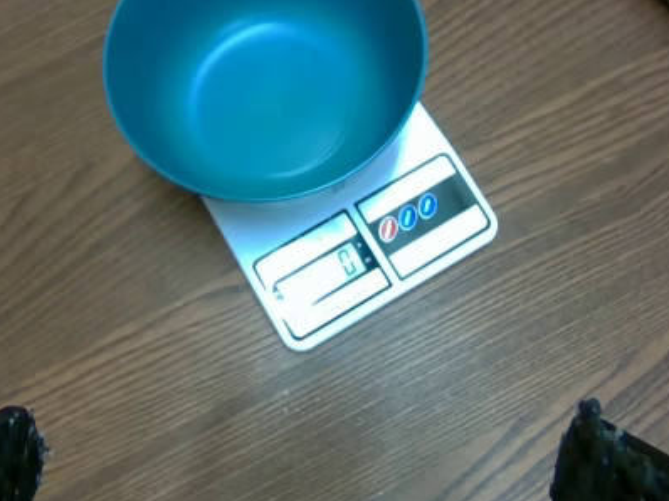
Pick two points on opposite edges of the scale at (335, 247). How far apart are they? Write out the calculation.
Real span ≈ 15.1 cm
Edges: (247, 280), (457, 159)
Apparent span = √((457 − 247)² + (280 − 159)²) = 242 px
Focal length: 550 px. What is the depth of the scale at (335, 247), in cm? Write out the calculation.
Depth = focal length × real span ÷ apparent span = 550 × 15.1 ÷ 242 = 34.3 cm
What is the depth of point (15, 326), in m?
0.355
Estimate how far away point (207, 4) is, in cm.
33.0
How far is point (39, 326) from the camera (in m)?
0.354
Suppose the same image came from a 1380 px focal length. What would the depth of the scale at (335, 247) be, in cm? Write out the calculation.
Depth = focal length × real span ÷ apparent span = 1380 × 15.1 ÷ 242 = 86.1 cm
